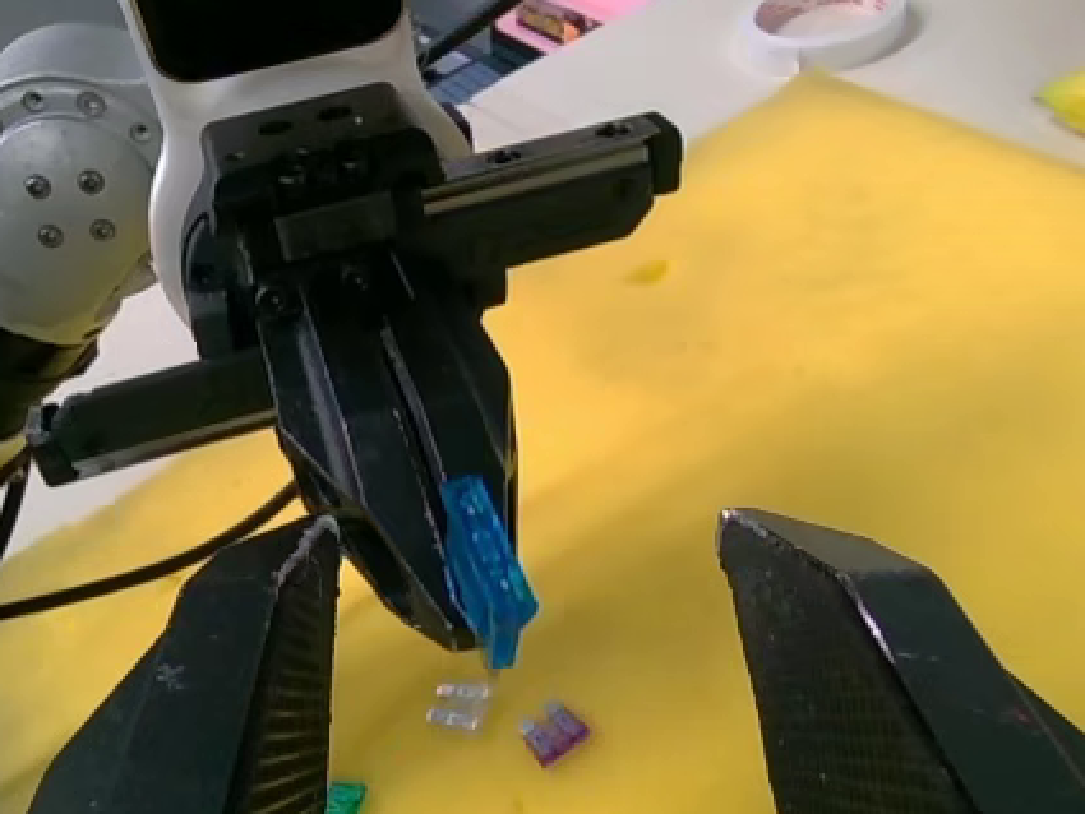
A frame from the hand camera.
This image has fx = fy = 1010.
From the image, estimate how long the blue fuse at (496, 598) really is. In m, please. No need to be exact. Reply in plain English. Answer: Taking its longest dimension, the blue fuse at (496, 598) measures about 0.02 metres.
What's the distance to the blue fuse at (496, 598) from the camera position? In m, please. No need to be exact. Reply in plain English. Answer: Seen from the camera, the blue fuse at (496, 598) lies at a depth of 0.10 metres.
